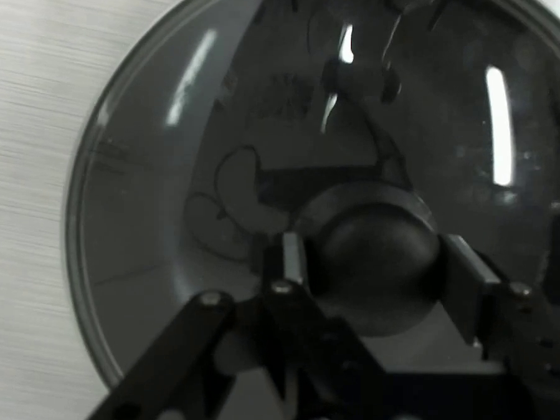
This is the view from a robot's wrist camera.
Of the point at (51,370) and the point at (359,212), the one sitting further away is the point at (51,370).
From the lens, the point at (44,73) is about 29.7 cm away.
Ranking the round black knob at (380,255) and the point at (36,232) by depth, the farther comes out as the point at (36,232).
